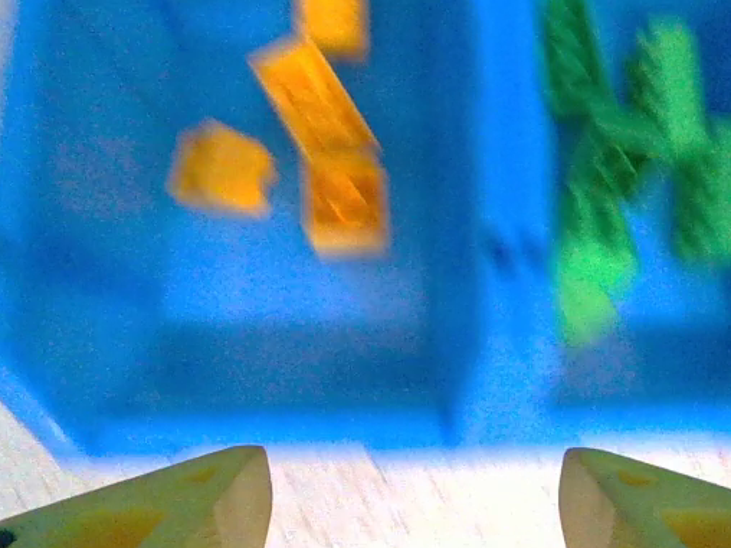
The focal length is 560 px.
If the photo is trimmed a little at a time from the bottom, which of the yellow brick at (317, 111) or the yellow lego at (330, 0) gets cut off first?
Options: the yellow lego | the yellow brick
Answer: the yellow brick
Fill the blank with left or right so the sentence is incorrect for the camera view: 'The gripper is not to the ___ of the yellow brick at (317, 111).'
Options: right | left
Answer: right
